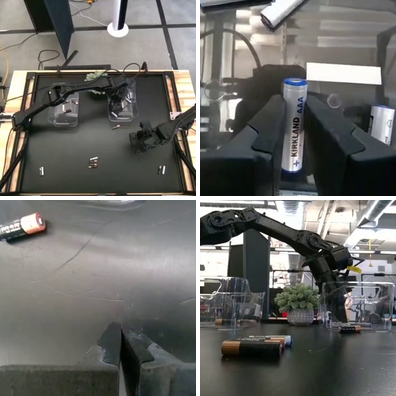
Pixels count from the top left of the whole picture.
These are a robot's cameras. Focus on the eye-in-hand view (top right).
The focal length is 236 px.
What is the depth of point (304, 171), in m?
0.116
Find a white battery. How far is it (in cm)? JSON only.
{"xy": [292, 109], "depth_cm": 10.2}
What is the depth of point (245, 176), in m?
0.035
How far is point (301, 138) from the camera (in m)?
0.105
